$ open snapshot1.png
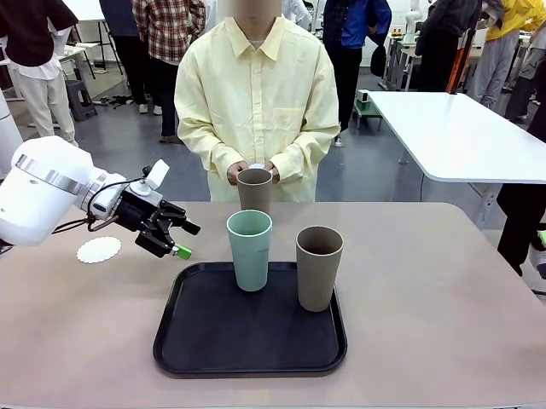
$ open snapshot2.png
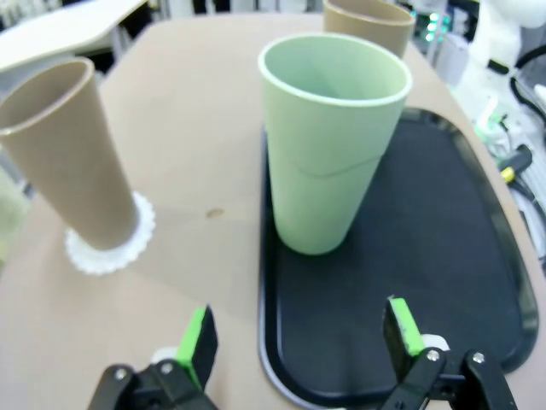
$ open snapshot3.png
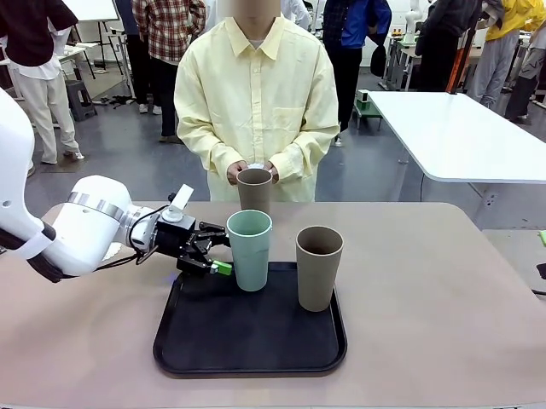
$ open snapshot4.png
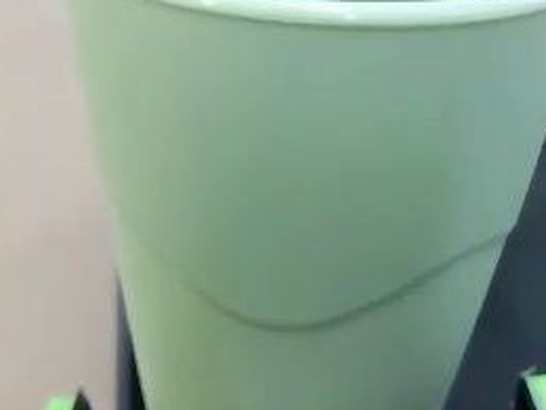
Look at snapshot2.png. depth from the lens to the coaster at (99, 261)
Approximately 259 mm.
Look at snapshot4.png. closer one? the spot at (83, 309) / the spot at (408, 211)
That would be the spot at (408, 211).
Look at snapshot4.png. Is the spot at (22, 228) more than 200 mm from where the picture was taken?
Yes.
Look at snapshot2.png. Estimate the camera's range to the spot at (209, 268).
259 mm, roughly.
